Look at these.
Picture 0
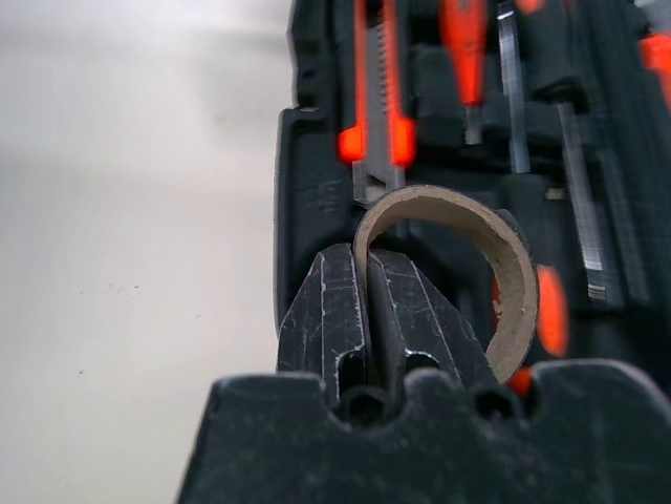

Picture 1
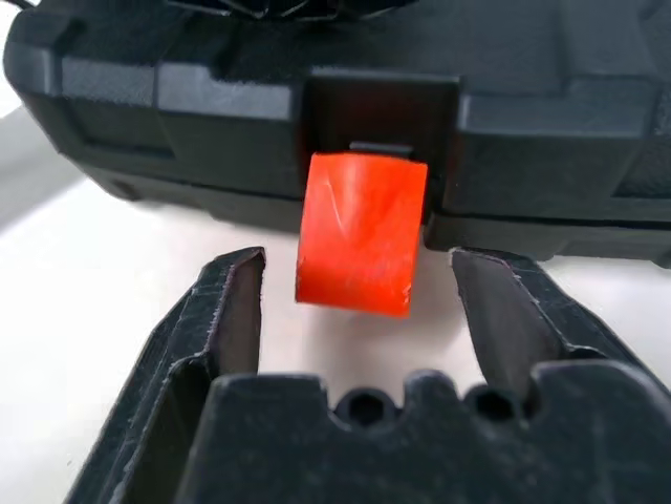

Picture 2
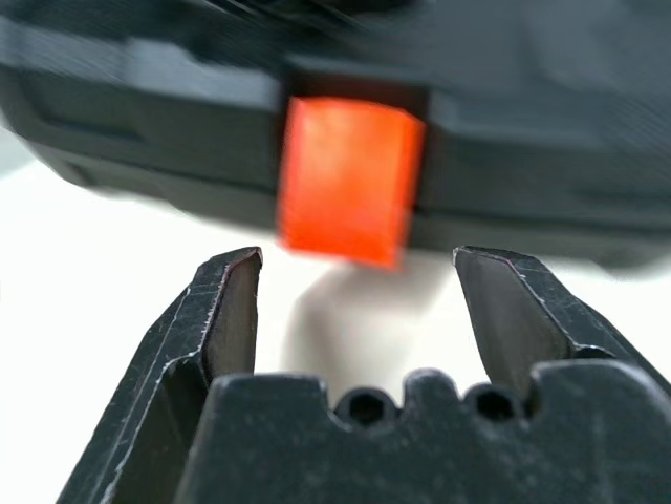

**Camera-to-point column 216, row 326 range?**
6.6 cm

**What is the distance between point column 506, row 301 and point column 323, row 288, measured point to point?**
6.8 cm

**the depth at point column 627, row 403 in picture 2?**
5.0 cm

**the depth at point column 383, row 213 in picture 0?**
11.0 cm

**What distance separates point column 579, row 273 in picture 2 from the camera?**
14.0 cm

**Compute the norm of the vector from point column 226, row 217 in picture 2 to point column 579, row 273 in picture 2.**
12.5 cm

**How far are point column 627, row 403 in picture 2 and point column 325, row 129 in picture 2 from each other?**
7.7 cm

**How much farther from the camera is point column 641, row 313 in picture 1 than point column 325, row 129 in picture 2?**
2.2 cm

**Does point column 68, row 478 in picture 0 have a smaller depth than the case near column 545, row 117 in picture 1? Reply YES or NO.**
NO

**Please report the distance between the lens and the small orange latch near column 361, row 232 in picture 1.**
9.3 cm

